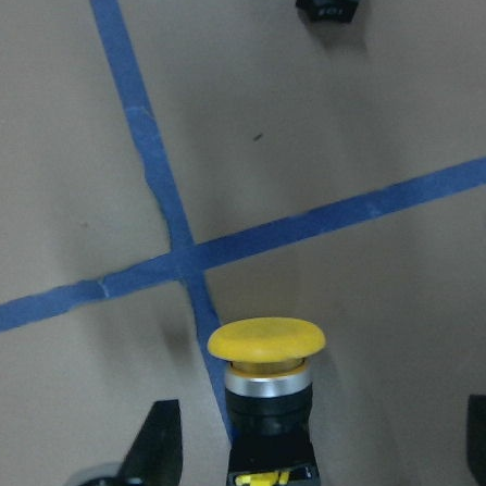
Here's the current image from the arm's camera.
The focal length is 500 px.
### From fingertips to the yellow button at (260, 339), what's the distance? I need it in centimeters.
3.0

